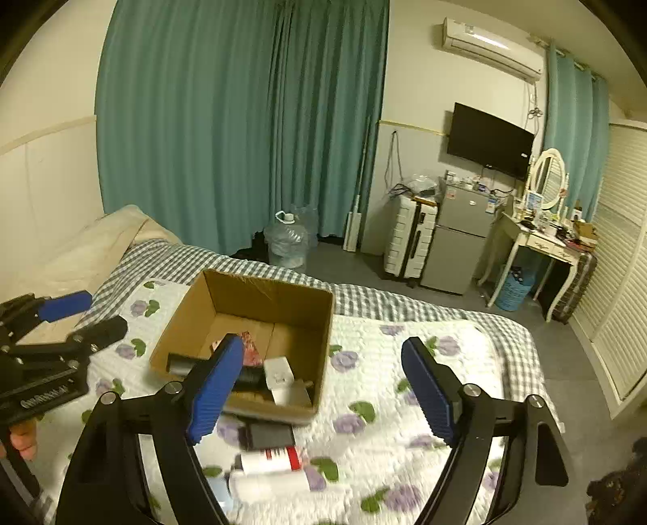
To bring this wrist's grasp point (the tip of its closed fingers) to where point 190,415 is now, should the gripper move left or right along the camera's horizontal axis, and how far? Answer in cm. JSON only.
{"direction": "left", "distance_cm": 4.3}

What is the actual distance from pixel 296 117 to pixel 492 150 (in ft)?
5.34

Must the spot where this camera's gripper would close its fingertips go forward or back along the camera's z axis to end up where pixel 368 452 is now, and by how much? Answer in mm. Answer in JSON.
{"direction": "forward", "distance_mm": 135}

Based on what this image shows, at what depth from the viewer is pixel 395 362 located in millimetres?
403

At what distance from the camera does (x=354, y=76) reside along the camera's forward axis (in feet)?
5.14

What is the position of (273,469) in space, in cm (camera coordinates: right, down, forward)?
(-6.4, 25.5, 24.1)

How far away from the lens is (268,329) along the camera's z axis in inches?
16.91

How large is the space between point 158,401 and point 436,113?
2113 millimetres

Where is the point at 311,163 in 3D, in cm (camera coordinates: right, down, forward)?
(-11.0, -93.3, 201.8)

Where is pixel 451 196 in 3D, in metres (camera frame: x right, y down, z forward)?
(0.834, -0.493, 1.431)

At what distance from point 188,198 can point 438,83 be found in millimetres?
1953

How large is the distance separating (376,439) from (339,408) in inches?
3.10

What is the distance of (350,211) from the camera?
2.14m

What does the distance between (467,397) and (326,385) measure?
335mm

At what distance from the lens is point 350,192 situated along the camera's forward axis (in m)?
2.06

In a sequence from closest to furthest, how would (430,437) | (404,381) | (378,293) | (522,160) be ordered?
(430,437) → (404,381) → (378,293) → (522,160)

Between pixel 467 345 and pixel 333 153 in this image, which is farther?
pixel 333 153

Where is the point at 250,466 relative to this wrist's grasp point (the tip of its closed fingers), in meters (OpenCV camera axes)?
(-0.095, 0.213, 0.108)

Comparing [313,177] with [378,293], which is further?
[313,177]

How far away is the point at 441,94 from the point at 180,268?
202.8cm

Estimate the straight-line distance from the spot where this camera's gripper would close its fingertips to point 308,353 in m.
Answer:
0.29

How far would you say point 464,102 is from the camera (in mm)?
1359

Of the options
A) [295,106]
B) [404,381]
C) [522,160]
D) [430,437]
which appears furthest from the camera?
[295,106]

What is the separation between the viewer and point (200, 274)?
1.186 ft

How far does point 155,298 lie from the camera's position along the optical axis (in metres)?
0.44

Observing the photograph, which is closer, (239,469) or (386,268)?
(239,469)

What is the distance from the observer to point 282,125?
186.8cm
